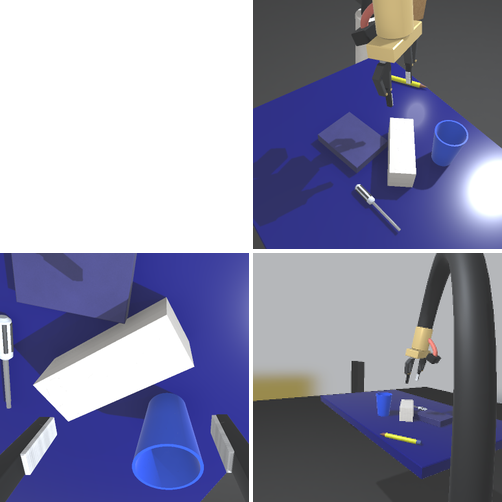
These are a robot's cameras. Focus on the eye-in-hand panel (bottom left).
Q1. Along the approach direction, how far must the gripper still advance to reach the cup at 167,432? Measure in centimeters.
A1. 9.0 centimeters

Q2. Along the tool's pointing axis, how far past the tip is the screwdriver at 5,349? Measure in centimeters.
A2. 13.9 centimeters

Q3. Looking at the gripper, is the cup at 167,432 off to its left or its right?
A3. right

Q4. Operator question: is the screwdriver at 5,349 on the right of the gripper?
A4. nope

